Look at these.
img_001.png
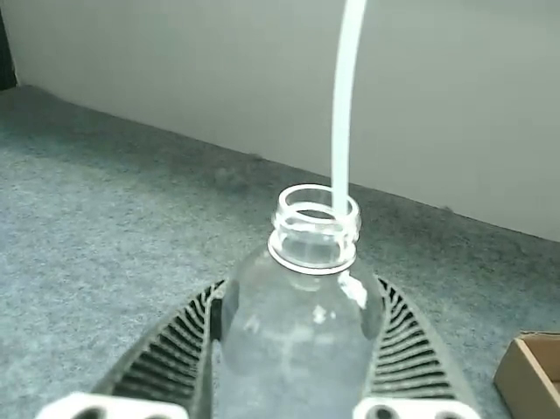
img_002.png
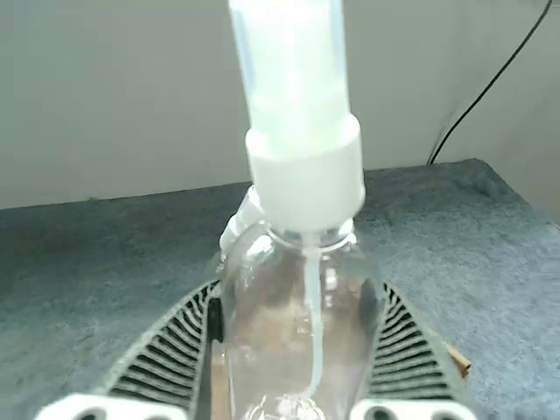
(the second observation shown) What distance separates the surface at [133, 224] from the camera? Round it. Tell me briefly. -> Estimated at 40 cm.
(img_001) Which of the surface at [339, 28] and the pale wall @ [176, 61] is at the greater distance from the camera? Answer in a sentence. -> I'd go with the pale wall @ [176, 61].
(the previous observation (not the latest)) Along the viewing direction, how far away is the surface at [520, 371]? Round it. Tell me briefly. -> Around 23 cm.
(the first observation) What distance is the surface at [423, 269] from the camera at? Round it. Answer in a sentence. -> The surface at [423, 269] sits about 36 cm away.
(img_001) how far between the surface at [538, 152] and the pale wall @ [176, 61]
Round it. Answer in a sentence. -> It's about 43 cm.
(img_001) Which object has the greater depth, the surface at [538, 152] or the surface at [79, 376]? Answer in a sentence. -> My answer is the surface at [538, 152].
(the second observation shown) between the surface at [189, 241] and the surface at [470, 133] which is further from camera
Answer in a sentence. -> That would be the surface at [470, 133].
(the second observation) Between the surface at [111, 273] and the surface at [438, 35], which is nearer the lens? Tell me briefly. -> Looks like the surface at [111, 273].
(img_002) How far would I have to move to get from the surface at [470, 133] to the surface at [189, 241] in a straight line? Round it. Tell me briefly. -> approx 39 cm
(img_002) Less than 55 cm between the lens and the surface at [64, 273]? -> Yes
